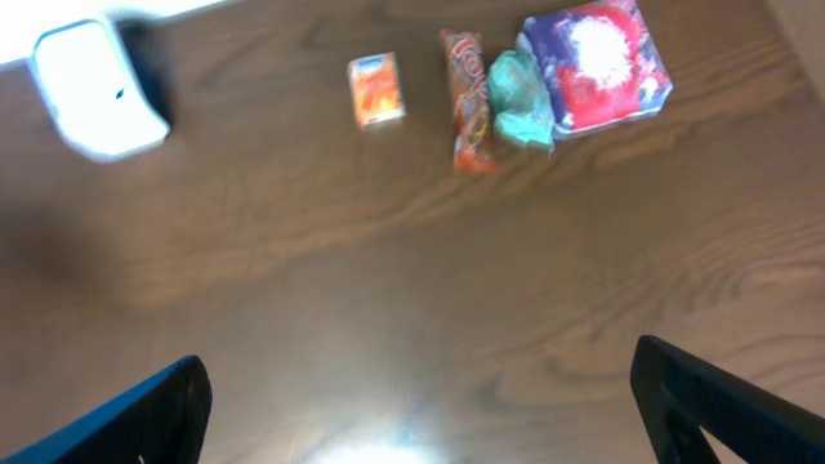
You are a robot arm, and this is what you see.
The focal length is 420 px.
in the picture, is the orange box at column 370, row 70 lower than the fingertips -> Nope
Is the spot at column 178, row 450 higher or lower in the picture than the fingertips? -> Lower
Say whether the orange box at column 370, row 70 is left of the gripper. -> Yep
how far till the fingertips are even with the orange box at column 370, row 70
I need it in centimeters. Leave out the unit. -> 43.9
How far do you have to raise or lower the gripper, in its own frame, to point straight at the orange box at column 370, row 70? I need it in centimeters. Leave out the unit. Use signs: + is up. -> 3.9
